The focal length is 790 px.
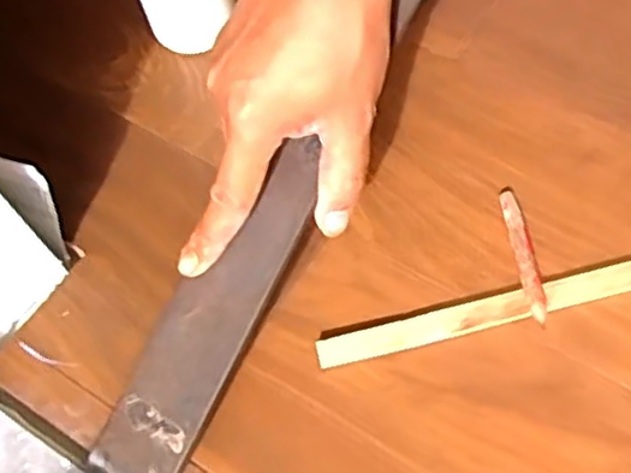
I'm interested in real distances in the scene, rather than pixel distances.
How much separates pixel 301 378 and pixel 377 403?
0.044 m

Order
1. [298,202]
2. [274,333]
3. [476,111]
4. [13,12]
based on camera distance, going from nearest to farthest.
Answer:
[298,202]
[274,333]
[476,111]
[13,12]

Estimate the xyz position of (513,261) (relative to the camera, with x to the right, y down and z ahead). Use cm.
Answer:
(11.5, 1.5, 45.0)

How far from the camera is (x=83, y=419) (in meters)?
0.435

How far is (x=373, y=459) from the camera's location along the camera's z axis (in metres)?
0.409

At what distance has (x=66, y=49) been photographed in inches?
22.21

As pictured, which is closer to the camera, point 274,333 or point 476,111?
point 274,333

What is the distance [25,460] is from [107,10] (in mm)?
326

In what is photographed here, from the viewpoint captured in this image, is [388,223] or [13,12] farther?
[13,12]

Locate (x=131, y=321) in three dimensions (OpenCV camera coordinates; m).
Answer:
(-0.106, 0.049, 0.465)

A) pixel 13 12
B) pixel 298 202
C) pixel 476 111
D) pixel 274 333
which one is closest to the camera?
pixel 298 202

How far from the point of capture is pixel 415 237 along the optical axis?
1.534ft

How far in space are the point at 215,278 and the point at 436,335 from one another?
0.124m

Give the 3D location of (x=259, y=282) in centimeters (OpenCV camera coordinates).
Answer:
(-2.8, 2.3, 40.0)

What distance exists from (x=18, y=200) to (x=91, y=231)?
5.3cm

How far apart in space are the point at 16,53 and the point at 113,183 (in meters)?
0.136

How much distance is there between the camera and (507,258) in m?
0.452

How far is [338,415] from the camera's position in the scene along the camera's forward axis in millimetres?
421

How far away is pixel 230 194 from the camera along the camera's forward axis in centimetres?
38.6

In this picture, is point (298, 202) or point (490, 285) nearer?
point (298, 202)

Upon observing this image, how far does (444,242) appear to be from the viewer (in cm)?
46.4

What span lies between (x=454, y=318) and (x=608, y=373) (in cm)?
8.6

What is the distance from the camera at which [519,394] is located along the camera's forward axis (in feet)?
1.360
